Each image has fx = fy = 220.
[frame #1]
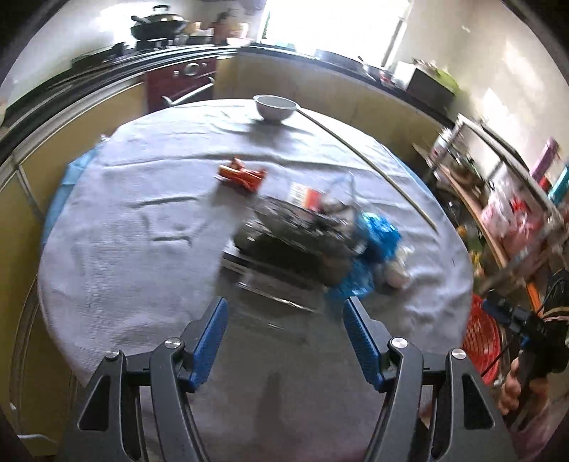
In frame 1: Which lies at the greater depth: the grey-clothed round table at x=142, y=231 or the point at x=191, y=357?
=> The grey-clothed round table at x=142, y=231.
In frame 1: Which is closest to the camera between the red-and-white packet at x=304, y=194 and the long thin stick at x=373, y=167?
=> The red-and-white packet.
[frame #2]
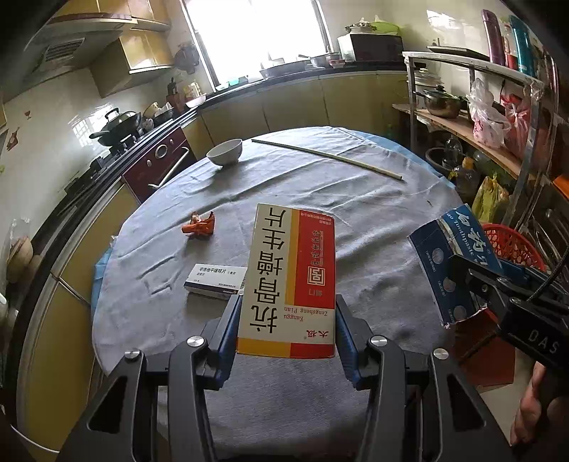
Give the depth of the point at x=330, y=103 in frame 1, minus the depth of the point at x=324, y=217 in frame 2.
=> 42.4 inches.
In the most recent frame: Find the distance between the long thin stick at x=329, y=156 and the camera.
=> 19.5 inches.
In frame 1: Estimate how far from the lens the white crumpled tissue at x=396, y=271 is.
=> 9.3 inches.
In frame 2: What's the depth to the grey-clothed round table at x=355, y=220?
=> 12.9 inches.
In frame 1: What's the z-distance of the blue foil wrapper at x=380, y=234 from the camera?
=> 9.6 inches.
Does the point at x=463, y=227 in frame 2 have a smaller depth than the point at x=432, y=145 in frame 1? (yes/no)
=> Yes.
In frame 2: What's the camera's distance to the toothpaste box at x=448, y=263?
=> 4.6 inches.
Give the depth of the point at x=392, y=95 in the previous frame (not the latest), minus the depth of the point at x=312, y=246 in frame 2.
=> 38.0 inches.
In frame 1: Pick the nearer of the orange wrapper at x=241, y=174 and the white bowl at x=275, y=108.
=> The orange wrapper.
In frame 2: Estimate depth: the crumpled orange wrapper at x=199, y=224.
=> 15.4 inches.
